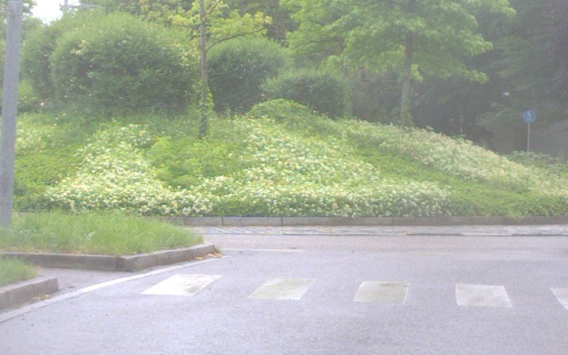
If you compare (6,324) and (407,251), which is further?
(407,251)

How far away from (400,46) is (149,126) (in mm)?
6055

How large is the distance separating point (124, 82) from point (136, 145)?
9.29 feet

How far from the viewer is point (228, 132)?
39.4 metres

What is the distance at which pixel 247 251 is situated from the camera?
95.1 feet

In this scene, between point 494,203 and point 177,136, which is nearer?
point 494,203

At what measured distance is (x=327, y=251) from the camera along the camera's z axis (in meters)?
29.5

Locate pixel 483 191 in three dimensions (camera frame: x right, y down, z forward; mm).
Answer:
(3713, 249, 38896)

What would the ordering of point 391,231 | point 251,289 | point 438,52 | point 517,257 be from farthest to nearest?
point 438,52 → point 391,231 → point 517,257 → point 251,289

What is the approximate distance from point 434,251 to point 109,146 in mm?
10706

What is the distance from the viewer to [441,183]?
38888mm

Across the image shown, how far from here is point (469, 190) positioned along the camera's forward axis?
3867 cm

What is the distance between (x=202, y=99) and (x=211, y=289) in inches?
819

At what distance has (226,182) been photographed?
37.2 meters

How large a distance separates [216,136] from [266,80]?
20.3 feet

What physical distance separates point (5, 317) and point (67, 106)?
2478 cm

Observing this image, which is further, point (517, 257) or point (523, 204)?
point (523, 204)

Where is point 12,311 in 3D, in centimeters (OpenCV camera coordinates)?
(-198, 97, 1519)

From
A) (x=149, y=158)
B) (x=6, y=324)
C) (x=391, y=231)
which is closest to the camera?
(x=6, y=324)

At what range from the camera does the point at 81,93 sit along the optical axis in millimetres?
41989

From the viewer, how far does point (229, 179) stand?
122 ft

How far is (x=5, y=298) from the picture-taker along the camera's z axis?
1770cm

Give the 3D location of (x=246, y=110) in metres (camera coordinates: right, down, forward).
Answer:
(-0.81, -1.44, 45.29)
